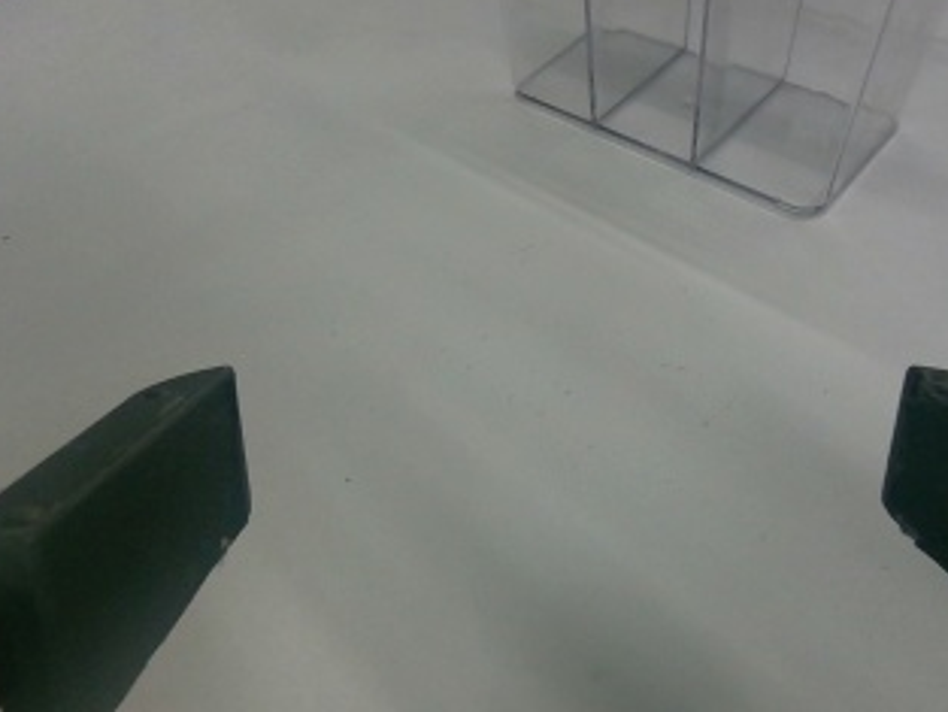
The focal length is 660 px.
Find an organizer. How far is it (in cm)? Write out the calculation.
Location: (655, 56)
Endpoints: (534, 99), (904, 99)
Size in the image = 904 − 534 = 370 px
Real size ≈ 12.7 cm
Depth = focal length × real size ÷ size in the image = 660 × 12.7 ÷ 370 = 22.7 cm
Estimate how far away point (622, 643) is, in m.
0.14
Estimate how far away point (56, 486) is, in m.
0.06
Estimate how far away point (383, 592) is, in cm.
15.3
